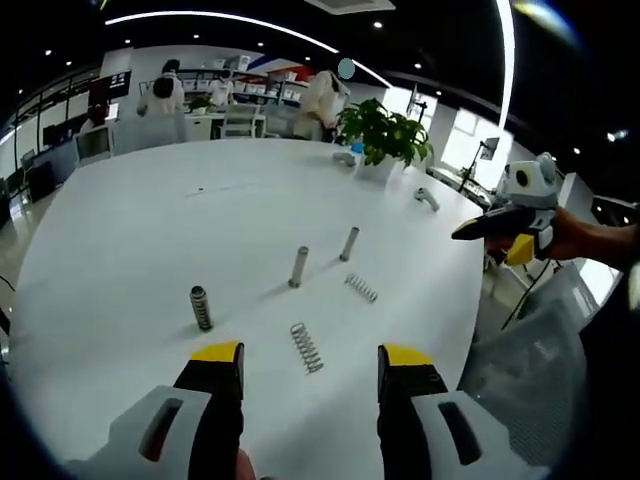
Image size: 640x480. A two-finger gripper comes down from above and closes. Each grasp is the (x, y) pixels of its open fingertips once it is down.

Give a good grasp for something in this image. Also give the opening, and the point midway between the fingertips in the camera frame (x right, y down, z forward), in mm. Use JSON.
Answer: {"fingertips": [[184, 308], [220, 313]], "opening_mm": 38, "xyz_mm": [-106, 59, 173]}

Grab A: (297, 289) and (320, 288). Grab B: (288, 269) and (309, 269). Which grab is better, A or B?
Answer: B

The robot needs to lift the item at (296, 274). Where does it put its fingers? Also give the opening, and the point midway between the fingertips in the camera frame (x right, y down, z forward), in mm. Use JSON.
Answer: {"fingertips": [[284, 270], [312, 267]], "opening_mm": 38, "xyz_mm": [-20, 24, 254]}

